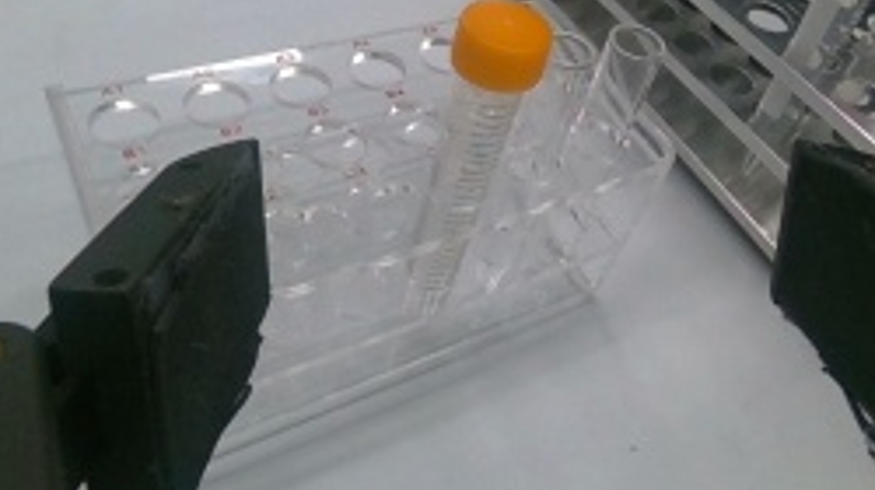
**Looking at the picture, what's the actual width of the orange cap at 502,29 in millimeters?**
Close to 21 mm.

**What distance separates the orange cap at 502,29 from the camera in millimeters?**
It's about 160 mm away.

